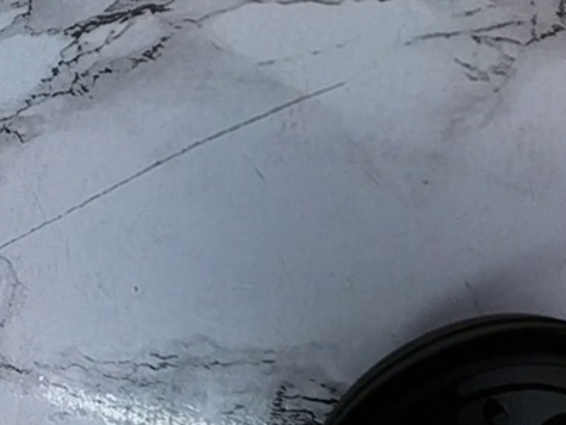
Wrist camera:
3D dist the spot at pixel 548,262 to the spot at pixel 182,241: 9.1cm
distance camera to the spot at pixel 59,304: 12.8cm
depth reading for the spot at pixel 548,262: 10.4cm
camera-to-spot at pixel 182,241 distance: 12.1cm
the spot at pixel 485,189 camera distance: 10.7cm
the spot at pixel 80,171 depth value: 12.7cm
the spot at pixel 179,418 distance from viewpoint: 12.1cm
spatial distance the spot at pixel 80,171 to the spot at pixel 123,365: 5.5cm
